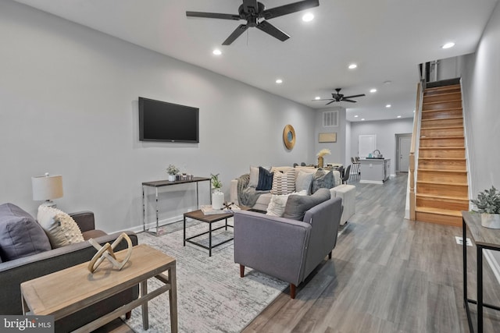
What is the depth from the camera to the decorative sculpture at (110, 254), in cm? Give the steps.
Edge pixels: (88, 241), (132, 241)
Physical size across the line of sight ≈ 24.2 cm
Size in the image = 132 - 88 = 44 px
Focal length ≈ 240 px
Distance = focal length · physical size / size in the image = 240 · 24.2 / 44 = 132.0 cm
